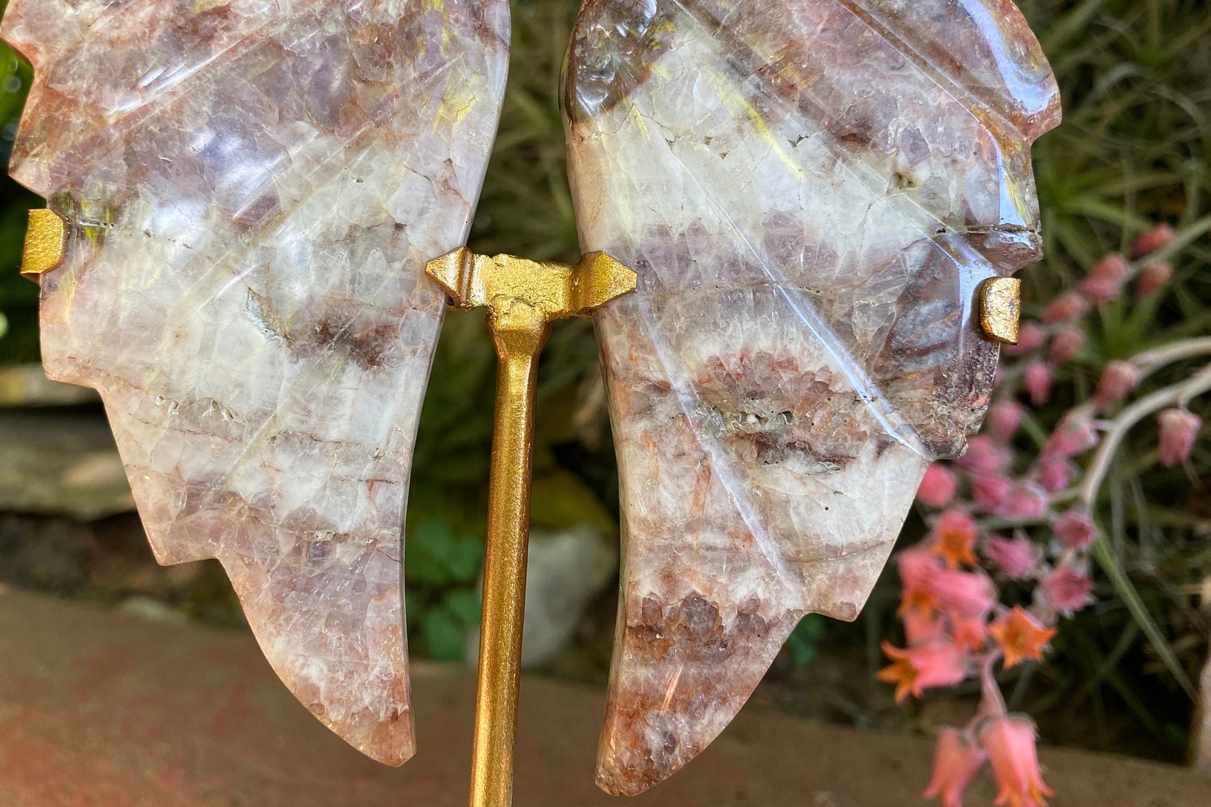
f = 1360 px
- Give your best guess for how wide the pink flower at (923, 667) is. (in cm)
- The pink flower at (923, 667) measures 1.3 cm across.
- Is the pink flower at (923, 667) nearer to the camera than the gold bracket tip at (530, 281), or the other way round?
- The nearer to the camera, of the gold bracket tip at (530, 281) and the pink flower at (923, 667), is the gold bracket tip.
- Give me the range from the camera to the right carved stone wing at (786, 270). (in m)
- The right carved stone wing at (786, 270) appears at a camera distance of 0.247 m.
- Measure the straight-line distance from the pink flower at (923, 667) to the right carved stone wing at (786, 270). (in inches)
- Going straight from the pink flower at (923, 667) to the right carved stone wing at (786, 270) covers 5.7 in.
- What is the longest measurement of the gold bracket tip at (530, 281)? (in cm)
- In real life, the gold bracket tip at (530, 281) is about 3.8 cm long.
